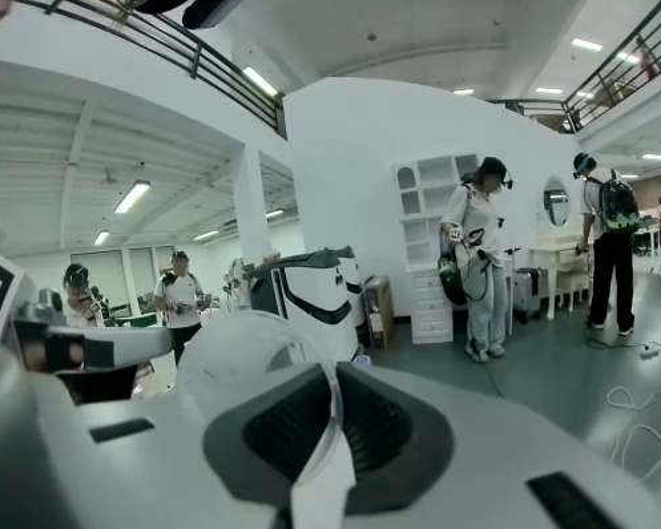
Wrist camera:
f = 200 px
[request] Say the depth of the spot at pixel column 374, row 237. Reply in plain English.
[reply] Roughly 234 centimetres.
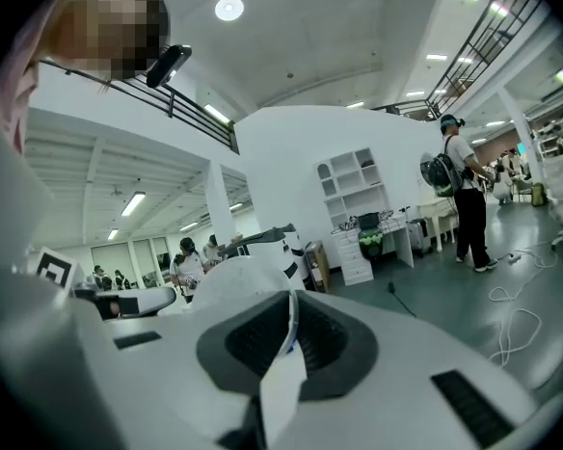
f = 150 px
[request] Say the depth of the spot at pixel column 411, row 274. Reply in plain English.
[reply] Roughly 137 centimetres.
